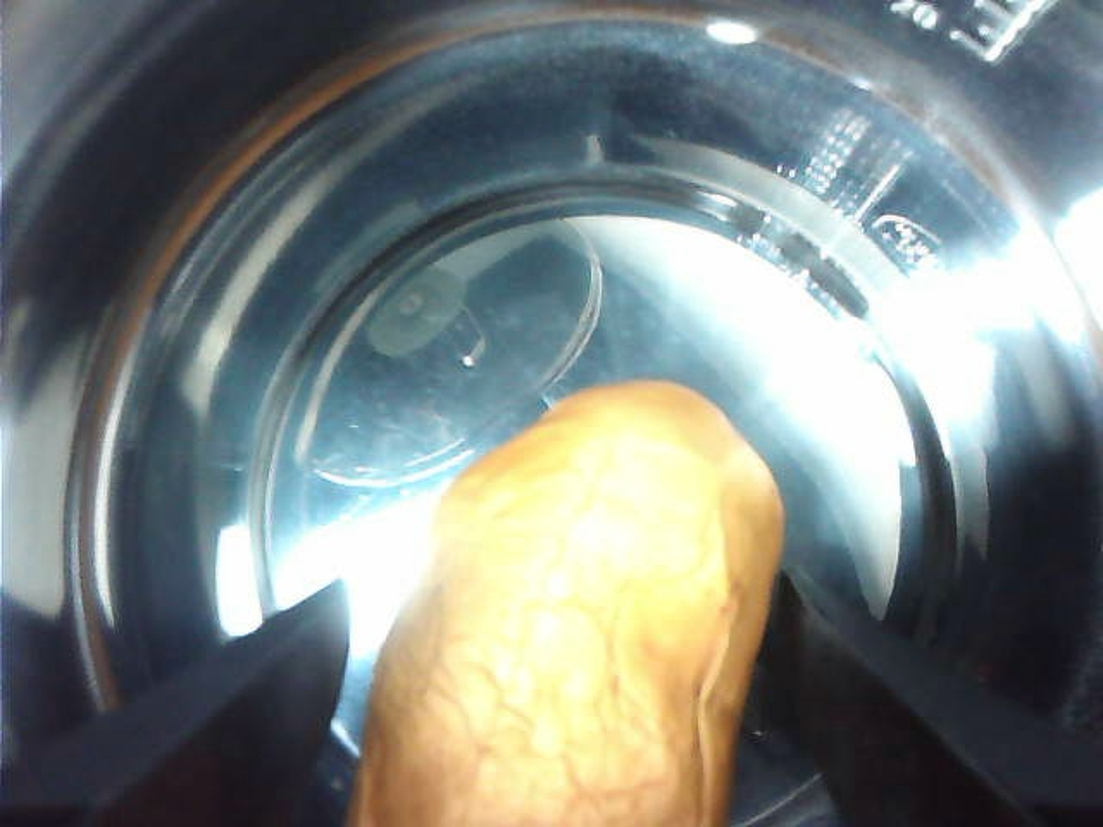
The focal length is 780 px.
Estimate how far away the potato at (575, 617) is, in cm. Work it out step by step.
Real size ≈ 4.1 cm
Edge pixels: (420, 585), (756, 655)
Apparent size = √((756 − 420)² + (655 − 585)²) = 343 px
Distance from the camera = focal length × real size / apparent size = 780 × 4.1 / 343 = 9.3 cm
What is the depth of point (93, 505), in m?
0.145
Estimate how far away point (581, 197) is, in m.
0.156
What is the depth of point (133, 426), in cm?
14.8
